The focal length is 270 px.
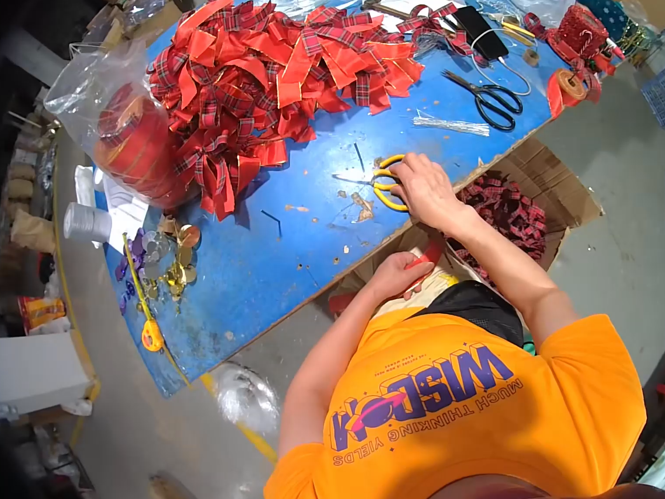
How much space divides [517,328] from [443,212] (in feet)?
0.858

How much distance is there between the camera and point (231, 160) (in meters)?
0.453

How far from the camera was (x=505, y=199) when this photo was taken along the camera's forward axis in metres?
0.930

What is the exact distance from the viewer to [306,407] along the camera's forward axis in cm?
32.3

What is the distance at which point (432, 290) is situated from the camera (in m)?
0.491

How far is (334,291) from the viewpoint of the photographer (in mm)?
652

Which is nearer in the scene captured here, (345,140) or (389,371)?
(389,371)

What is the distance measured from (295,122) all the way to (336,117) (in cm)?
8.1

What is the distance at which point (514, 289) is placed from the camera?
0.338 meters

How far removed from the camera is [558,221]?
783mm

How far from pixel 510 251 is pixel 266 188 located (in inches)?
17.17

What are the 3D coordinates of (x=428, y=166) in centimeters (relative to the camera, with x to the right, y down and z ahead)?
(14.5, -12.9, 38.2)

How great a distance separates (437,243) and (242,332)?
0.431m

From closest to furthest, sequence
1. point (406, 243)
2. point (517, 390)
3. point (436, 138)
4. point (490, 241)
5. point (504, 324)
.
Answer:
1. point (517, 390)
2. point (490, 241)
3. point (504, 324)
4. point (436, 138)
5. point (406, 243)

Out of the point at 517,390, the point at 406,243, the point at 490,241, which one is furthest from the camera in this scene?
the point at 406,243

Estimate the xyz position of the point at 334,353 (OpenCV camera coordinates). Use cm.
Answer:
(0.0, 16.0, 39.6)

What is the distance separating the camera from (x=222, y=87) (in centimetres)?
36.1

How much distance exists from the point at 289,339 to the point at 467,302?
909mm

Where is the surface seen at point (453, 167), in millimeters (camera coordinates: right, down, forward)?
(218, -150, 440)

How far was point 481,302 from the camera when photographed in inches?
16.87

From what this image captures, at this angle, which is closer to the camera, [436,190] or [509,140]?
[436,190]

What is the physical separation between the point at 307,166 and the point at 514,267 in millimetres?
395

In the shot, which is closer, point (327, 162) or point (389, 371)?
point (389, 371)
